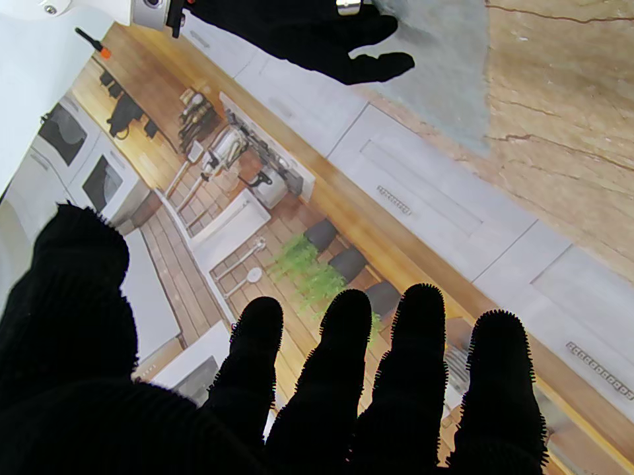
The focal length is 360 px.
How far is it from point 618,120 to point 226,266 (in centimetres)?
60.3

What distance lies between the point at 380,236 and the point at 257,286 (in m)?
0.234

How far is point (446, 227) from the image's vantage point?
556mm

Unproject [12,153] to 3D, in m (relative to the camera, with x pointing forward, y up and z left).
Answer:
(1.404, 0.340, 1.230)

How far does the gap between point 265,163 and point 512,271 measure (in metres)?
0.502

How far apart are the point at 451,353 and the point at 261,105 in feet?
2.069

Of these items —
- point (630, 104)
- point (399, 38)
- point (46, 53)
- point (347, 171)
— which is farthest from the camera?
point (46, 53)

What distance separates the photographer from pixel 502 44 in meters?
0.274

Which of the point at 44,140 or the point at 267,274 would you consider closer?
the point at 267,274

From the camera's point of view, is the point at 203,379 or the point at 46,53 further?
the point at 46,53

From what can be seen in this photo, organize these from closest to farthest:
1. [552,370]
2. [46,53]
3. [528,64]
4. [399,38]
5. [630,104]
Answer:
[630,104]
[528,64]
[399,38]
[552,370]
[46,53]

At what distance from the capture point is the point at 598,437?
0.401m

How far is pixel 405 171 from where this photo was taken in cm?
61.4

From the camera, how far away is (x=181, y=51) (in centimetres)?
93.1

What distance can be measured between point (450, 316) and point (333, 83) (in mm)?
498

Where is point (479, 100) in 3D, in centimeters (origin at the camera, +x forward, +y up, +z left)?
(36.4, 13.4, -15.8)

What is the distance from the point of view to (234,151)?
0.803 meters

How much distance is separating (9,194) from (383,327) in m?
1.278

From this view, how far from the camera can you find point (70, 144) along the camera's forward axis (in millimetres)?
1034

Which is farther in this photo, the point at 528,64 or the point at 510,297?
the point at 510,297

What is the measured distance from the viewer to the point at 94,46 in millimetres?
1016

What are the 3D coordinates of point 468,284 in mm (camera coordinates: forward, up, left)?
(517, -67, -213)

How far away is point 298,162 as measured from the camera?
73.3cm
